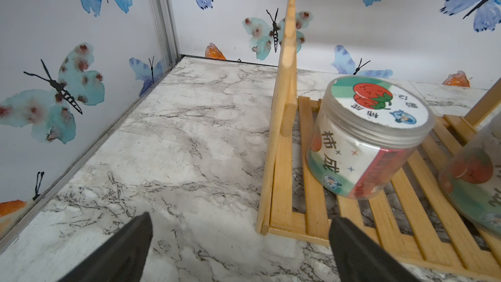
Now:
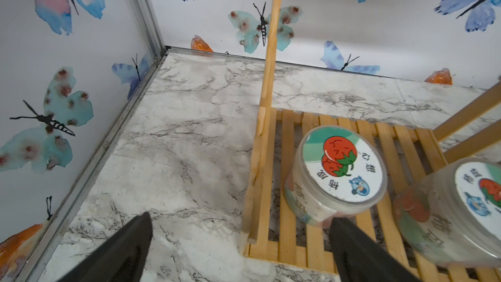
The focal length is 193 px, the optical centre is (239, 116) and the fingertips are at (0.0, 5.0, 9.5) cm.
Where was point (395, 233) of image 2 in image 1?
[451, 212]
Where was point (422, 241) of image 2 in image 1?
[489, 210]
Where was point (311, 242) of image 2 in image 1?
[346, 215]
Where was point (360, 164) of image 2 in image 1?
[399, 102]
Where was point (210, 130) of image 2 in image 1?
[222, 114]
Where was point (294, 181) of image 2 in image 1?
[321, 131]
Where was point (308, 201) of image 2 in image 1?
[341, 148]
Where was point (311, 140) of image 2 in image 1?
[338, 83]
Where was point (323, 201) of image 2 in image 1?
[362, 135]
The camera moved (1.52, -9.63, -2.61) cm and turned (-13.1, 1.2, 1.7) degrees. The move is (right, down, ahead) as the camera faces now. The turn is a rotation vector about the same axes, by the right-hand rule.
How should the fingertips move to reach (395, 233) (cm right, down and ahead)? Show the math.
Match in image 1: (451, 212)
Lens distortion: small
Corrected for the turn = (451, 212) rotated by (13.1, -1.2, -1.7) degrees = (429, 155)
Parallax in y = 155 - 233 = -78 px
Pixels from centre = 155 - 116 = 39 px
Depth = (focal length · move down - pixels from centre · move ahead) / parallax = (193 · (-9.63) - 39 · (-2.61)) / (-78) = (-1858.59 - (-101.79)) / (-78) = -1756.8 / (-78) = 22.5 cm
Right of the camera ≈ 18.2 cm
Down from the camera ≈ 12.8 cm
Offset = (right, down, depth) - fingertips = (18.2, 12.8, 22.5) - (0.0, 5.0, 9.5) = (18.2, 7.8, 13.0) cm
If I closed now, would that point be between the fingertips? no
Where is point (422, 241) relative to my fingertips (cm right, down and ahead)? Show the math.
Match in image 1: (489, 210)
Lens distortion: small
Corrected for the turn = (489, 210) rotated by (13.1, -1.2, -1.7) degrees = (463, 152)
Parallax in y = 152 - 241 = -89 px
Pixels from centre = 152 - 116 = 36 px
Depth = (focal length · move down - pixels from centre · move ahead) / parallax = (193 · (-9.63) - 36 · (-2.61)) / (-89) = (-1858.59 - (-93.96)) / (-89) = -1764.63 / (-89) = 19.8 cm
Right of the camera ≈ 18.8 cm
Down from the camera ≈ 12.0 cm
Offset = (right, down, depth) - fingertips = (18.8, 12.0, 19.8) - (0.0, 5.0, 9.5) = (18.8, 7.0, 10.3) cm
If I closed now, would that point be between the fingertips? no
